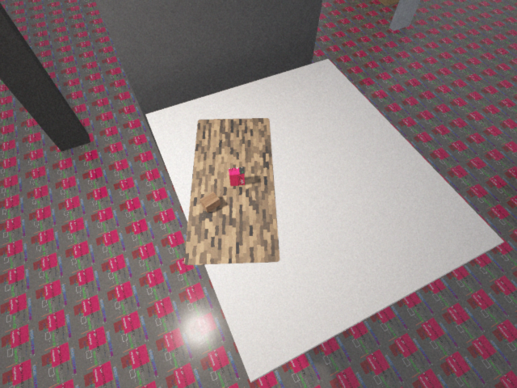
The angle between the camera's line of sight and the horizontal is 58°.
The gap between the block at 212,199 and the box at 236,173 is 57 millimeters.
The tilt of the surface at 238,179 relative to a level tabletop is 90°.
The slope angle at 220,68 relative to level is 90°.
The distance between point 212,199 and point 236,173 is 97 millimeters.
